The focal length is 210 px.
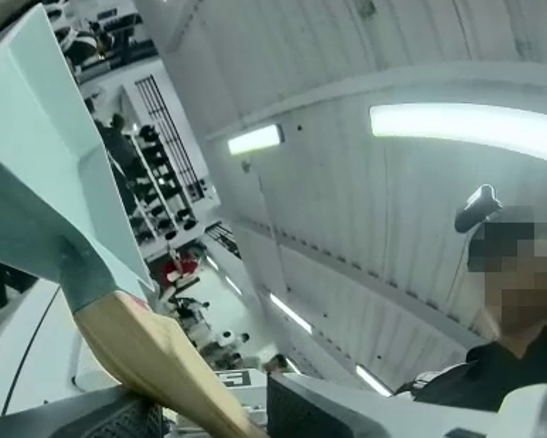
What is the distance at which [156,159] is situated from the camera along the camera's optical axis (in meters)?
3.422

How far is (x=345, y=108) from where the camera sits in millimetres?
2081

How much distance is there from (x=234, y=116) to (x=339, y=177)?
2038mm

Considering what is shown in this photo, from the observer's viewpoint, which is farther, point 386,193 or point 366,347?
point 366,347

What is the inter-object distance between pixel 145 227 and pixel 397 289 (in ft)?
13.182

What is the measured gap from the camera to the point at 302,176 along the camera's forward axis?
2.977 metres

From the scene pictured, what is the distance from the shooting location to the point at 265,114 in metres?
2.713

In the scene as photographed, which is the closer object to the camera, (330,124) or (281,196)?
(330,124)

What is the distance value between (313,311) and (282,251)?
4.334 ft

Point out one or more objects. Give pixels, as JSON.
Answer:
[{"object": "pan", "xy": [24, 149]}, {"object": "handle", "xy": [186, 380]}]

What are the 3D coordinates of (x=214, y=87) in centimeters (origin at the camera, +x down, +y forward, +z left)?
(-228.1, 345.4, 87.3)

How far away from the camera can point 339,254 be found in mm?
2969

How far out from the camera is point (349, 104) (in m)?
2.023

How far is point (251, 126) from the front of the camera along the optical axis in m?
3.183

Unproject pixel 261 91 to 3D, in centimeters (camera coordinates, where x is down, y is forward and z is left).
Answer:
(-168.0, 278.2, 9.3)

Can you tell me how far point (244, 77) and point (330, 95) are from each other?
153.1cm

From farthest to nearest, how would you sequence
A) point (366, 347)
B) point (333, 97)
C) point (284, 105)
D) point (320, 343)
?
point (320, 343), point (366, 347), point (284, 105), point (333, 97)

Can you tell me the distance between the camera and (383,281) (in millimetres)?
2435
